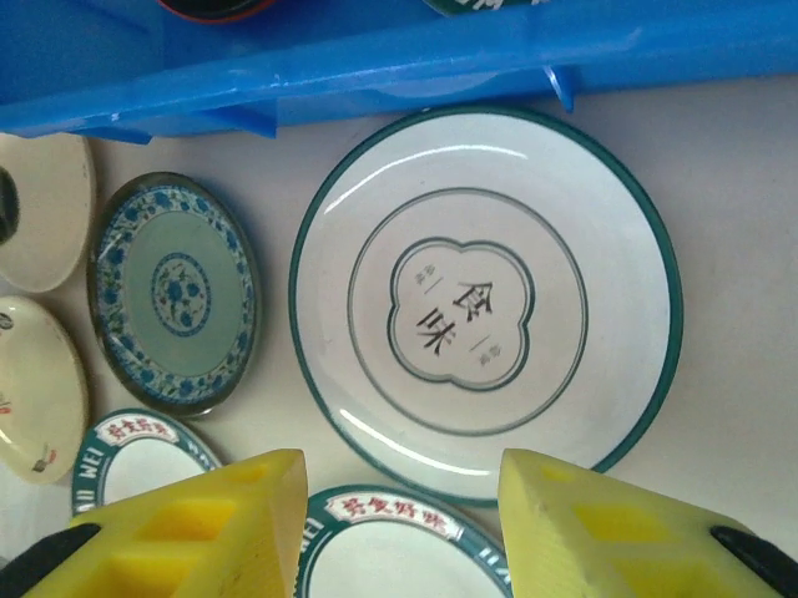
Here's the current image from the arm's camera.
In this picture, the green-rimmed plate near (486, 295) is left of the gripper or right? Right
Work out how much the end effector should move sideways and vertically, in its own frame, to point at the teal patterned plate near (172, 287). Left 14.9 cm and down 6.4 cm
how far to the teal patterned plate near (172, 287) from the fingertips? 27.1 cm
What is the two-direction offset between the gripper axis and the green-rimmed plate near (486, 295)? Right 3.9 cm and down 2.9 cm
